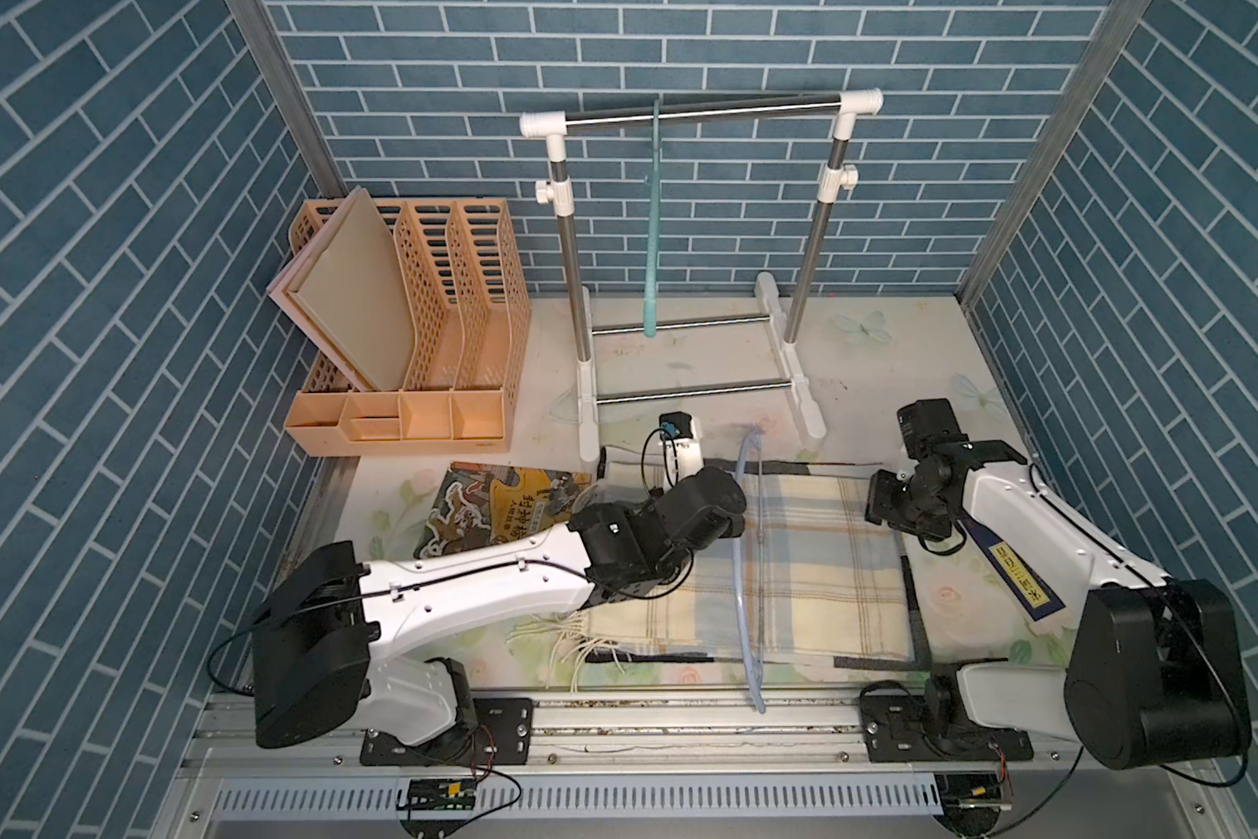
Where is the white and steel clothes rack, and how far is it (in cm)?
(625, 360), 113.9 cm
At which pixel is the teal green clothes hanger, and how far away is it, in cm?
(650, 316), 74.3 cm
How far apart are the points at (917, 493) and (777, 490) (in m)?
0.248
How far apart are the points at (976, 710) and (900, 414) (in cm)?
32.1
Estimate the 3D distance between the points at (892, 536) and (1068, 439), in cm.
35.7
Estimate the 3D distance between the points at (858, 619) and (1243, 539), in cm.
43.7
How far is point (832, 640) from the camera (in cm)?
80.3
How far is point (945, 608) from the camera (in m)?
0.850
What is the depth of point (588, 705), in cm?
78.4
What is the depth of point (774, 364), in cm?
112.7
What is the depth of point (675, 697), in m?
0.786
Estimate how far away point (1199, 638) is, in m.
0.424
